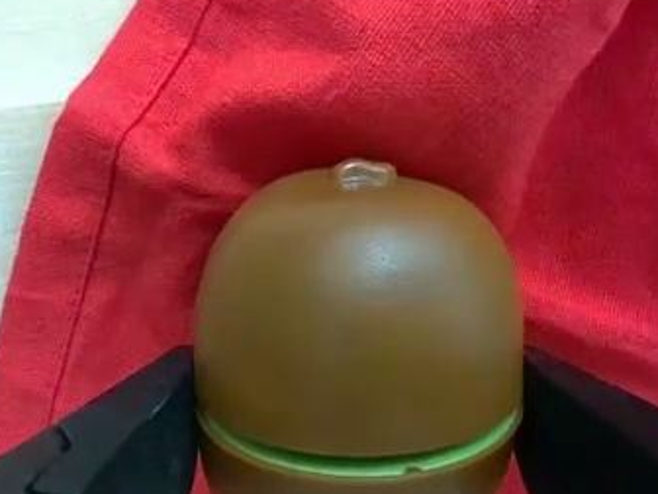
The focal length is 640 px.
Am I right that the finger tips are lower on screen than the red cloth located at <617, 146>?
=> yes
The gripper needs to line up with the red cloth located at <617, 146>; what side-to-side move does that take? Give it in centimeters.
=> 4 centimeters right
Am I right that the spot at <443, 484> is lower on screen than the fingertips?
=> yes
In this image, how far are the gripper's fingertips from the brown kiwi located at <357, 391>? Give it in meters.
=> 0.03 meters
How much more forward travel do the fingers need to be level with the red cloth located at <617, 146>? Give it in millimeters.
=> 13 millimeters
